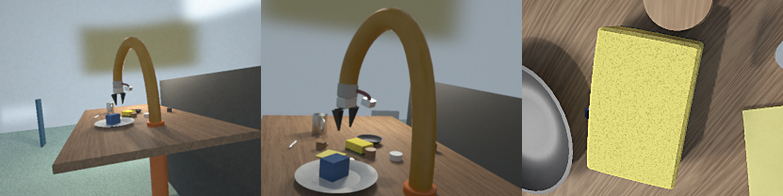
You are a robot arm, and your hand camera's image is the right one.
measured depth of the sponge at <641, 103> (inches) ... 6.3
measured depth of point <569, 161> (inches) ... 7.8
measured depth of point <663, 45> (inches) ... 5.8
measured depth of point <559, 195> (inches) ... 9.4
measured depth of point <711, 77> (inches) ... 7.1
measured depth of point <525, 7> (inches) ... 7.9
